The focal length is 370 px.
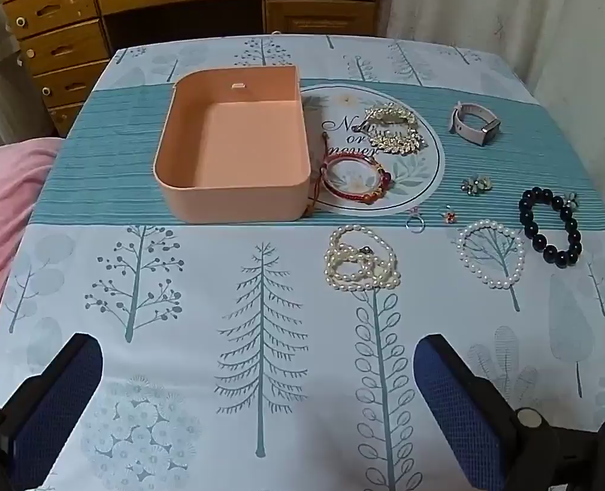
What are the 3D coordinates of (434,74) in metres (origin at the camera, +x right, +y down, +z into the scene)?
(0.196, -0.241, 0.465)

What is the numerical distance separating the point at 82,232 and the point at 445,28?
2.624 ft

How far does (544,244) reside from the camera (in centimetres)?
30.1

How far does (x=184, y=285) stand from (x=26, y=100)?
4.254 ft

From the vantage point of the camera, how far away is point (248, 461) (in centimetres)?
20.8

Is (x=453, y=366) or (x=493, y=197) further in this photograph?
(x=493, y=197)

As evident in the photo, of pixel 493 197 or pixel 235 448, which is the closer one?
pixel 235 448

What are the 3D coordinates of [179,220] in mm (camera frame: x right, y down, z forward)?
(-106, -22, 307)

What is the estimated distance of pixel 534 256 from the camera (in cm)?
30.5

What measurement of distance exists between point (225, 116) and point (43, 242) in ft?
0.771

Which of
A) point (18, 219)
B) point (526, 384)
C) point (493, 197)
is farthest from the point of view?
point (18, 219)

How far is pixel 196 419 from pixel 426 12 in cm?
85.1

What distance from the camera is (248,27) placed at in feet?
3.249

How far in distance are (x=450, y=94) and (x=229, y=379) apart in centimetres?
43.5

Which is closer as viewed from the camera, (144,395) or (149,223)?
(144,395)

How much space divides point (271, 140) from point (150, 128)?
14.0 cm

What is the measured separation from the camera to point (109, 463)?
19.4 cm

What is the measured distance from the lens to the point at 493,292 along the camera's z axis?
283 millimetres

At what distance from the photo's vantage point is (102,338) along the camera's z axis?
24.4 cm

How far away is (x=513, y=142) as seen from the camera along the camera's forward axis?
395 millimetres

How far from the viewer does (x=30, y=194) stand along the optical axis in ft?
1.612

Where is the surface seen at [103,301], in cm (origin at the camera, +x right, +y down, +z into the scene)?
(-15.7, 4.6, 26.0)

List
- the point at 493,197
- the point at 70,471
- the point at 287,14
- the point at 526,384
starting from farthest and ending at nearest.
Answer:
the point at 287,14 > the point at 493,197 > the point at 526,384 > the point at 70,471
